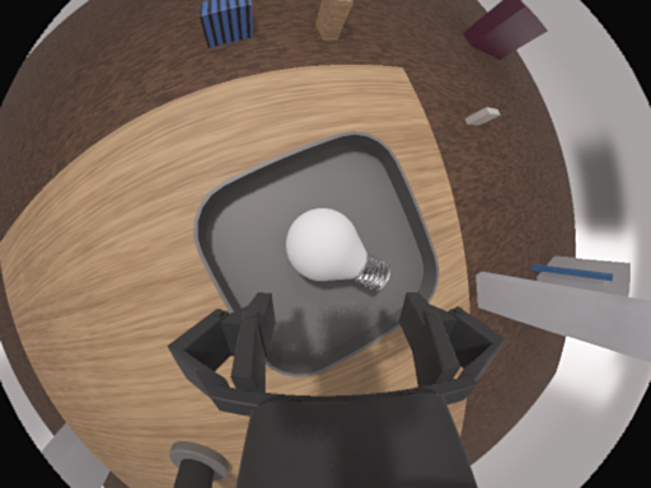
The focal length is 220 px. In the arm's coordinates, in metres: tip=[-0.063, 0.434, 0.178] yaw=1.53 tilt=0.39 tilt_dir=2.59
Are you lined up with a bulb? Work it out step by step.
Bulb: at (332, 250)
Going straight down, the gripper lands at: (312, 279)
Offset right in the picture ≈ 0.004 m
Offset up in the picture ≈ 0.029 m
Picture right, in the arm's axes = (cos(yaw), sin(yaw)) = (cos(1.53), sin(1.53)) = (0.041, 0.999)
Picture up, in the arm's axes = (-sin(yaw), cos(yaw)) = (-0.999, 0.041)
Move = offset right · picture right + offset up · picture up = 0.004 · (0.041, 0.999) + 0.029 · (-0.999, 0.041) = (-0.029, 0.005) m
Target = tip + move = (-0.063, 0.434) + (-0.029, 0.005) = (-0.092, 0.439) m
Length of the move = √((-0.029)² + 0.005²) = 0.029 m
Lined up (within 0.02 m)? 0.029 ≥ 0.02, so no
